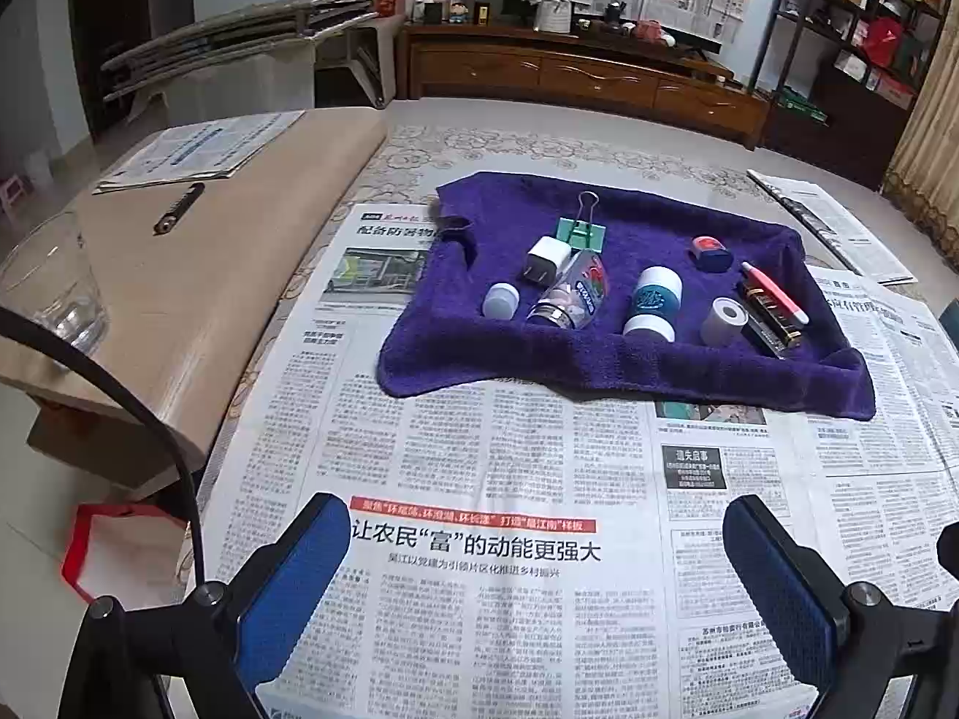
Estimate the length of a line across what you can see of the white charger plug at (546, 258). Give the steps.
Physical size ≈ 4.1 cm
Opposite edges: (532, 284), (557, 239)
Size in pixels = sqrt((557 - 532)^2 + (284 - 239)^2) = 51 px
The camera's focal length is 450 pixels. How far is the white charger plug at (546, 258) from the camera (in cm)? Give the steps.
Distance = focal length * physical size / size in pixels = 450 * 4.1 / 51 = 36.2 cm
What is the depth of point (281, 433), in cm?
24.1
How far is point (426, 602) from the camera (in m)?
0.195
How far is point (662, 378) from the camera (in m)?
0.284
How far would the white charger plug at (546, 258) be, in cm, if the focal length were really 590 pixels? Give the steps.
Distance = focal length * physical size / size in pixels = 590 * 4.1 / 51 = 47.4 cm
